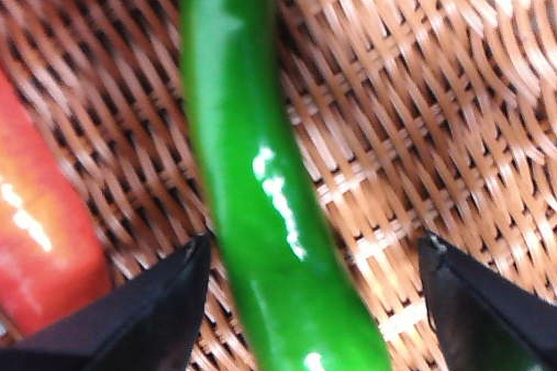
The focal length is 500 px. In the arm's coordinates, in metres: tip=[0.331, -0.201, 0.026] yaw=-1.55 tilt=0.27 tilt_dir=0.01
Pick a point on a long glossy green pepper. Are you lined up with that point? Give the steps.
Long glossy green pepper: at (315, 340)
Spot straight below the gripper: (315, 249)
Gap right in the picture ≈ 0.000 m
Gap up in the picture ≈ -0.013 m
Picture right, in the arm's axes = (cos(yaw), sin(yaw)) = (cos(-1.55), sin(-1.55)) = (0.021, -1.000)
Picture up, in the arm's axes = (-sin(yaw), cos(yaw)) = (1.000, 0.021)
Move = gap right · picture right + gap up · picture up = 0.000 · (0.021, -1.000) + (-0.013) · (1.000, 0.021) = (-0.013, 0.000) m
Goal = tip + move = (0.331, -0.201) + (-0.013, 0.000) = (0.318, -0.201) m
Length of the move = √((-0.013)² + 0.000²) = 0.013 m
Lined up (within 0.02 m)? 0.013 < 0.02, so yes
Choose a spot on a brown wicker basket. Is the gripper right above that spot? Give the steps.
Brown wicker basket: at (469, 26)
Spot straight below the gripper: (315, 249)
Gap right in the picture ≈ 0.041 m
Gap up in the picture ≈ 0.059 m
Picture right, in the arm's axes = (cos(yaw), sin(yaw)) = (cos(-1.55), sin(-1.55)) = (0.021, -1.000)
Picture up, in the arm's axes = (-sin(yaw), cos(yaw)) = (1.000, 0.021)
Move = gap right · picture right + gap up · picture up = 0.041 · (0.021, -1.000) + 0.059 · (1.000, 0.021) = (0.060, -0.040) m
Goal = tip + move = (0.331, -0.201) + (0.060, -0.040) = (0.391, -0.241) m
Length of the move = √(0.060² + (-0.040)²) = 0.072 m
Lined up (within 0.02 m)? 0.072 ≥ 0.02, so no
